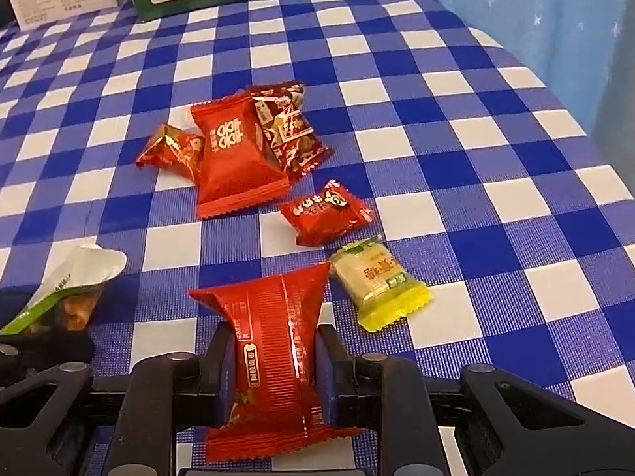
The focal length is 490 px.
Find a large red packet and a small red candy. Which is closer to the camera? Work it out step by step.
Large red packet: at (234, 159), depth ≈ 23.6 cm
Small red candy: at (325, 211), depth ≈ 20.9 cm
Compare the depths: 20.9 < 23.6
Answer: small red candy
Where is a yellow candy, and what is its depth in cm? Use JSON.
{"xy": [378, 283], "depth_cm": 18.8}
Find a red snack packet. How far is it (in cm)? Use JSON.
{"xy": [273, 355], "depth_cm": 13.1}
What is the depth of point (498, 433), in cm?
6.4
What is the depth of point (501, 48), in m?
0.323
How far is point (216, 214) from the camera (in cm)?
23.9
